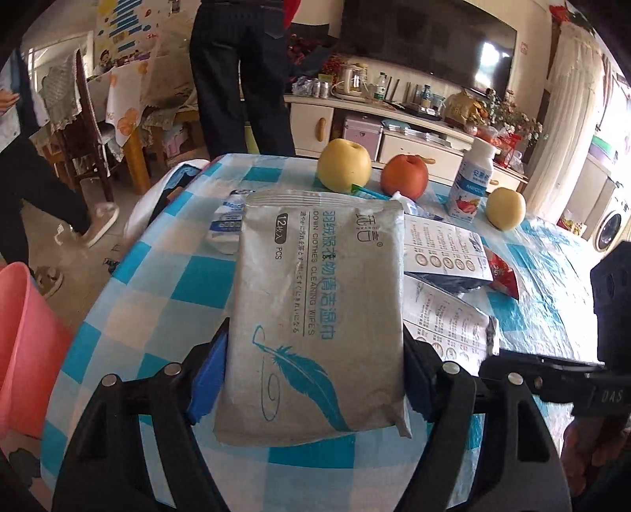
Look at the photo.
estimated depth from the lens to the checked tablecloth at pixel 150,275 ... 21.8 cm
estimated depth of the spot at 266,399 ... 8.6 cm
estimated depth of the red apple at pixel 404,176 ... 33.1 cm
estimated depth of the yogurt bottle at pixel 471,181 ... 30.1 cm
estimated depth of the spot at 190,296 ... 20.9 cm
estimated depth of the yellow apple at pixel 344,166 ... 31.2 cm
